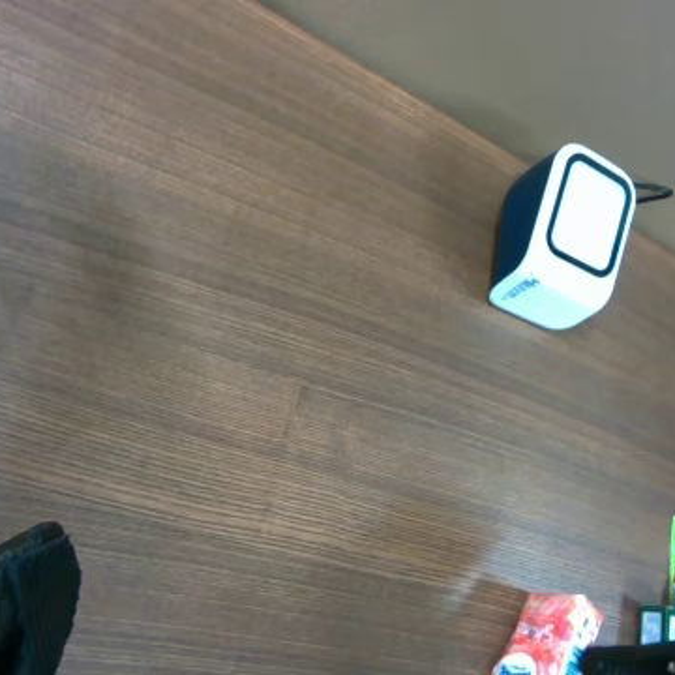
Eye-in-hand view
**How far forward of the tool tip is the red packet seen at [554, 636], along the tool axis? Answer in a sentence.**
The remaining forward travel before the fingers are even with the red packet seen at [554, 636] is 20.4 centimetres.

**Relative to the gripper's current aim, how far over and up or down is the red packet seen at [554, 636]? Answer in a sentence.**
Centering the claw on the red packet seen at [554, 636] means moving it 11.5 centimetres to the right and 28.2 centimetres down.

